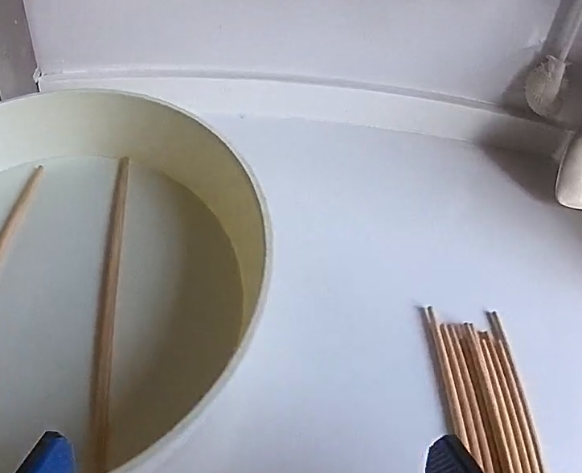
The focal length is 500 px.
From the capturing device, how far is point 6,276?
276mm

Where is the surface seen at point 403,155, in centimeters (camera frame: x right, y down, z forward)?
(10.2, -7.5, 43.8)

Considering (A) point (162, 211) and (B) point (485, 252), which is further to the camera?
(B) point (485, 252)

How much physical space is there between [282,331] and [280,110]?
0.733 ft

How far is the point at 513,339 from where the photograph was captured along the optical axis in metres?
0.327

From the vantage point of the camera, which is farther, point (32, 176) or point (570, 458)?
point (32, 176)

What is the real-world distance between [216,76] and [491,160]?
271 mm

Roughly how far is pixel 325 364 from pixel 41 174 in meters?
0.245

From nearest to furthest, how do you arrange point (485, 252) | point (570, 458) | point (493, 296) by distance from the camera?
point (570, 458), point (493, 296), point (485, 252)

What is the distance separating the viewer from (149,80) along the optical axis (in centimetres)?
41.2

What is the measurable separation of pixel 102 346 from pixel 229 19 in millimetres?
282

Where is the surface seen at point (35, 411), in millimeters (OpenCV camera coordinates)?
(-135, 90, 225)

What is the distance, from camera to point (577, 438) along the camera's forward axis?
28.1 centimetres

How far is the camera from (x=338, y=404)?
279 mm

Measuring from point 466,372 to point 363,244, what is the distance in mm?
120

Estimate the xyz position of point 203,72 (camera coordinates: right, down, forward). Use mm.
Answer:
(-75, -147, 420)

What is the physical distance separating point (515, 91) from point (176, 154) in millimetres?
332

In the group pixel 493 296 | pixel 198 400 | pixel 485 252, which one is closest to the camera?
pixel 198 400

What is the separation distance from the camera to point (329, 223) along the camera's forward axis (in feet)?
1.219

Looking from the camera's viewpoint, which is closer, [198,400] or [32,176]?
[198,400]

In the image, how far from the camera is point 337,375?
29.2 cm

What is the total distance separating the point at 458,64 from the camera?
0.423 m

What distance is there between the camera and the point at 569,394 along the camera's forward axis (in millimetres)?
303
